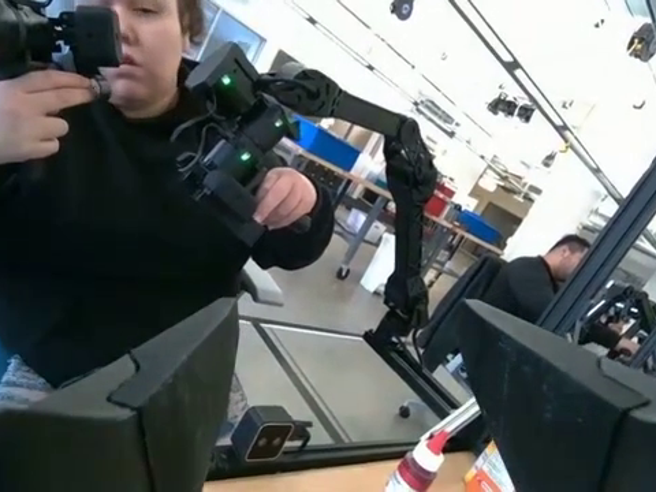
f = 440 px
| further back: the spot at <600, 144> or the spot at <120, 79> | spot at <600, 144> |
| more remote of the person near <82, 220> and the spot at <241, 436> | person near <82, 220> |
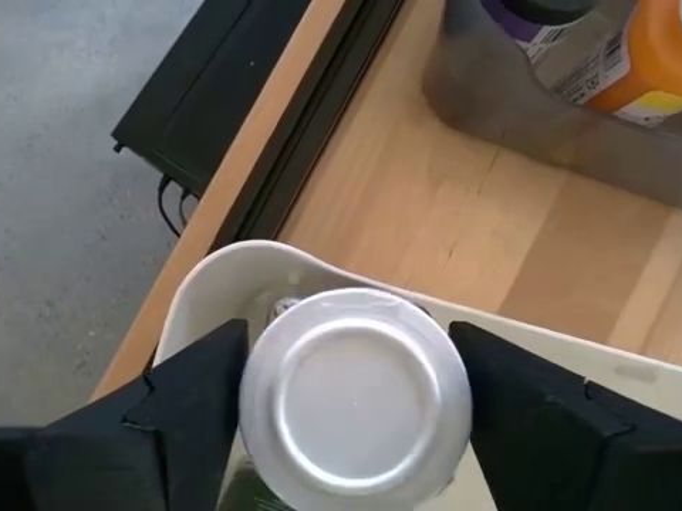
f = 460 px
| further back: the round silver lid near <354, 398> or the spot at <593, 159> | spot at <593, 159> |
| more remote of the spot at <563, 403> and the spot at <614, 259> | spot at <614, 259> |
